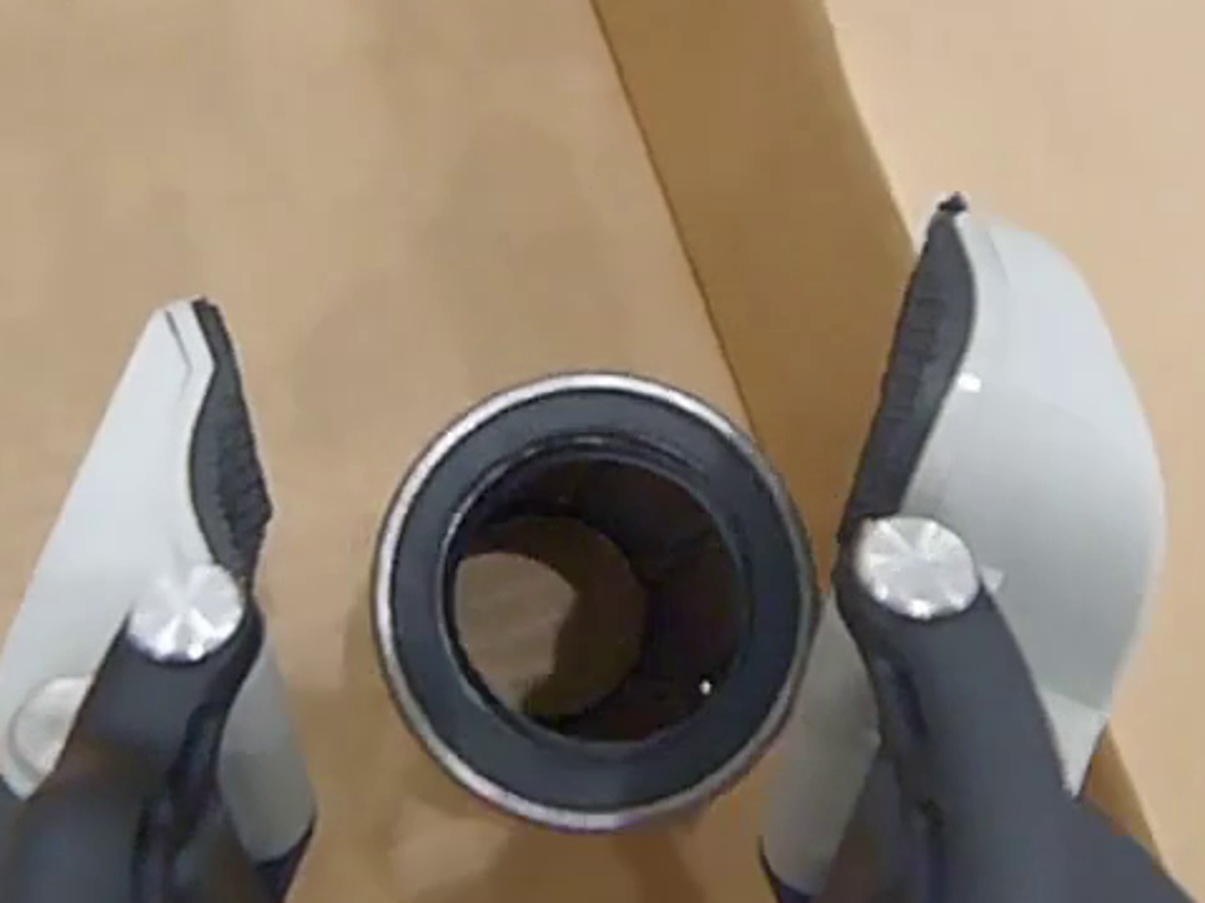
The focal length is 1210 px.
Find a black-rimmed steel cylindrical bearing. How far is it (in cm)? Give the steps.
Pixel: (635, 466)
Endpoints: (593, 376), (593, 828)
Span in the image = 828 - 376 = 452 px
Actual span ≈ 5.0 cm
Distance = focal length · actual span / span in the image = 1210 · 5.0 / 452 = 13.4 cm
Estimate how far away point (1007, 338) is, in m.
0.101
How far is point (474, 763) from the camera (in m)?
0.128
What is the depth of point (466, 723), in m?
0.129
